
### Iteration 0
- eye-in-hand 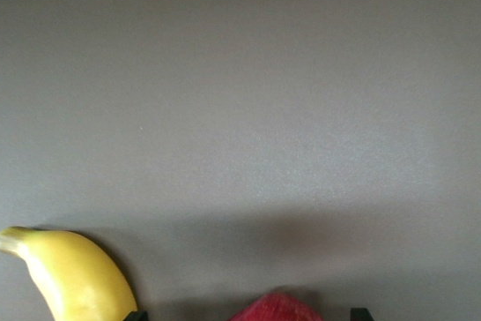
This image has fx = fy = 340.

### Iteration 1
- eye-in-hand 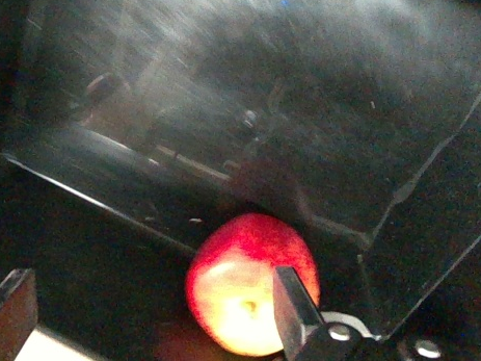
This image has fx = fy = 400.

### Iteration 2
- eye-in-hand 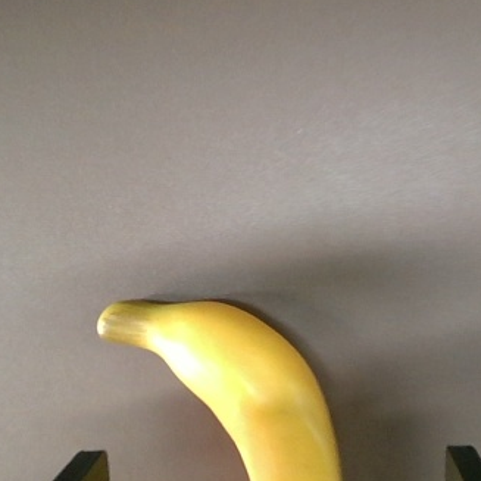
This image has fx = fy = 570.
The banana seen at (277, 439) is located 0.046 metres from the end effector's fingertips.
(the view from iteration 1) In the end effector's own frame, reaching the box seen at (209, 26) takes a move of 0.026 metres to the right, 0.112 metres up and 0.080 metres forward.
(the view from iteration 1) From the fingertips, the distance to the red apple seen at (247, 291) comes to 0.092 metres.
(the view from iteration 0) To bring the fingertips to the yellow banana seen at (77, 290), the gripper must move 0.100 metres to the left, 0.002 metres up and 0.027 metres forward.
